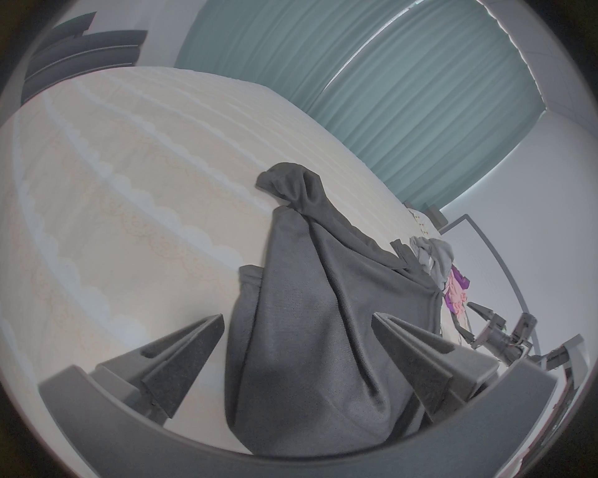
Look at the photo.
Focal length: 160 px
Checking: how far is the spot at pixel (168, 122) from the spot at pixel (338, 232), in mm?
roughly 280 mm
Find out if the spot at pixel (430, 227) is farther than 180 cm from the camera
no
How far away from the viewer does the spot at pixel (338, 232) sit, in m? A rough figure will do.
roughly 0.22 m
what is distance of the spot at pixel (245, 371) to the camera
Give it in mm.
roughly 77 mm
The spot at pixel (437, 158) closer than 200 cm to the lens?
yes
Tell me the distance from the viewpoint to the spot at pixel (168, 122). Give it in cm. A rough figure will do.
roughly 15 cm
